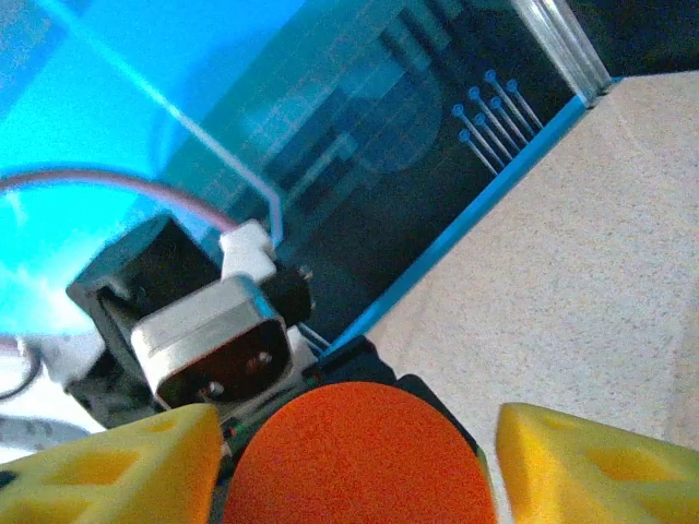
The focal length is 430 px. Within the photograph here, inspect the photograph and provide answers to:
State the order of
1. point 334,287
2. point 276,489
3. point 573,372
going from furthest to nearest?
1. point 334,287
2. point 573,372
3. point 276,489

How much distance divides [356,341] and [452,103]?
0.602 metres

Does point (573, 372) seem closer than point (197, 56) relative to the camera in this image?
Yes

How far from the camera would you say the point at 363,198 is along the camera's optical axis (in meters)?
0.714

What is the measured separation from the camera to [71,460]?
0.068 metres

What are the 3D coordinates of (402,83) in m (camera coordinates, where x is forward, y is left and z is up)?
(0.666, -0.080, 0.286)

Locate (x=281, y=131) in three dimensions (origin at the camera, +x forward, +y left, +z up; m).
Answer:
(0.653, 0.107, 0.206)

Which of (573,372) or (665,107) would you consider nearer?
(573,372)

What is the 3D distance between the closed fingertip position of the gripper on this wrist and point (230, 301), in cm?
5.9

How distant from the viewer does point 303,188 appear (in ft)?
2.258

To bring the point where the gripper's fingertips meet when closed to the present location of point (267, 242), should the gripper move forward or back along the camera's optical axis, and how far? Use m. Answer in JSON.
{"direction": "forward", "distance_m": 0.071}

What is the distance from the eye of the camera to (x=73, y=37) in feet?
1.853

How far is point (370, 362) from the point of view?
184mm

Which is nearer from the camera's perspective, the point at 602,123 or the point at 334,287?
the point at 602,123

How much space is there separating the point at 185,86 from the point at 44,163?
0.750 ft

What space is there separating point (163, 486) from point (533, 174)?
0.687 metres

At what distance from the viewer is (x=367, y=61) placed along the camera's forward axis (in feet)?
2.120

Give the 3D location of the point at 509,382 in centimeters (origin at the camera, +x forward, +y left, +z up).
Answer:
(43.9, -16.3, -12.0)

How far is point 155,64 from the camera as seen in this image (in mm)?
593

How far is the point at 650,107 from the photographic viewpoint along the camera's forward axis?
1.818 feet

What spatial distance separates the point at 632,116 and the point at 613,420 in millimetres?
432

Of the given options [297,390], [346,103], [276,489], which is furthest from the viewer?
[346,103]

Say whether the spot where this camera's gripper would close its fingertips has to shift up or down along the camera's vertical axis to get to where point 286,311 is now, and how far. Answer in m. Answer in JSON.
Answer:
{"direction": "up", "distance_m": 0.018}

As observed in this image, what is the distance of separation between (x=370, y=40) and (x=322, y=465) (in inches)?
26.46

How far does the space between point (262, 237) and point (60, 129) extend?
599 millimetres

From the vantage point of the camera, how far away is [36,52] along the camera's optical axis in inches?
22.15

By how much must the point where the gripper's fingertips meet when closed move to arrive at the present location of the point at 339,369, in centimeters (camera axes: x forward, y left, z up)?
(9.0, 0.7, -1.0)
